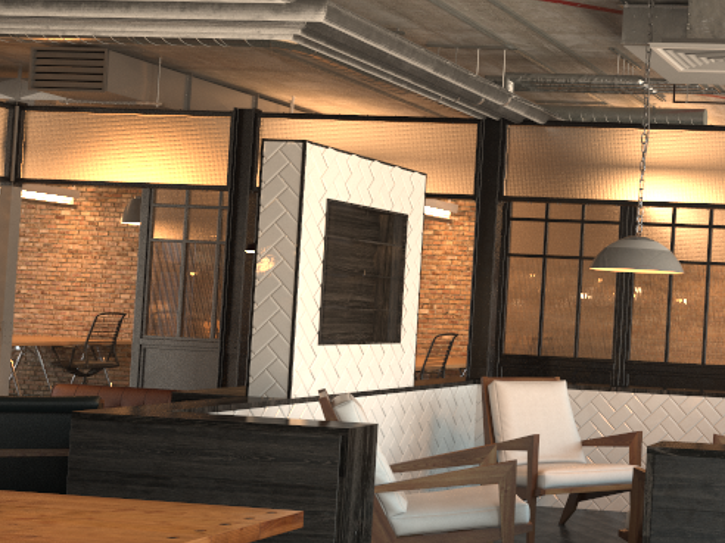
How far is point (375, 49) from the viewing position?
736 cm

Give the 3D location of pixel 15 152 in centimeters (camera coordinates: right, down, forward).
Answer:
(-250, -92, 1128)

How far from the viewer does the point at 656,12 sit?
690cm

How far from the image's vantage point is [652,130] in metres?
8.93

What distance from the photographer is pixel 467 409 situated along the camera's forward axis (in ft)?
28.0

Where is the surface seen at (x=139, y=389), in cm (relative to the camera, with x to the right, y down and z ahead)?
(-146, 84, 990)

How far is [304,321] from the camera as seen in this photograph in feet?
22.0

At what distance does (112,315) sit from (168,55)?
6.85 m

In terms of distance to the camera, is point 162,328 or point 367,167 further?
point 162,328

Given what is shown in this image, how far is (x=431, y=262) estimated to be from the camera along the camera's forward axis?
14.9 metres

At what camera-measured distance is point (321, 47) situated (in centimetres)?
749

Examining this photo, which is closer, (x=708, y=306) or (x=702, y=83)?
(x=702, y=83)

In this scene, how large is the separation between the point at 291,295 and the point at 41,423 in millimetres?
1371

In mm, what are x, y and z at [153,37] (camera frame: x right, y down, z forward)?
(-1095, -1333, 7980)

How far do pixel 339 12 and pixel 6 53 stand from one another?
5.18 metres

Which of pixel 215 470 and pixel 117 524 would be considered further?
pixel 215 470

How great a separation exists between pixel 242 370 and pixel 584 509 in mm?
3206

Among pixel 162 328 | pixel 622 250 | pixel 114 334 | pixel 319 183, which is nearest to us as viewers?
pixel 622 250

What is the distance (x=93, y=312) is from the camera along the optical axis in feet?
55.4

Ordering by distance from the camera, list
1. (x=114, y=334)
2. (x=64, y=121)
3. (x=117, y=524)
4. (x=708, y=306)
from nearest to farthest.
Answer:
(x=117, y=524) < (x=708, y=306) < (x=64, y=121) < (x=114, y=334)

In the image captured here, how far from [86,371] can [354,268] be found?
10269mm

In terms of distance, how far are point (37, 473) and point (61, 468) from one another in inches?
3.9

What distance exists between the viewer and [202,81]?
11153 mm
